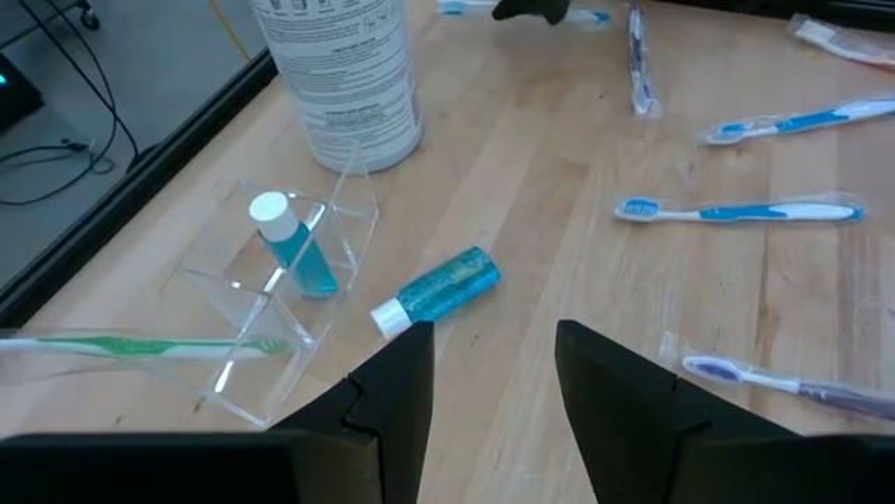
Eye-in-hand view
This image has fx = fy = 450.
In the frame, the white cap located at [271, 214] relative to the handle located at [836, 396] is on the left.
In image terms, the vertical direction the handle must move to reach the white cap located at [271, 214] is up.
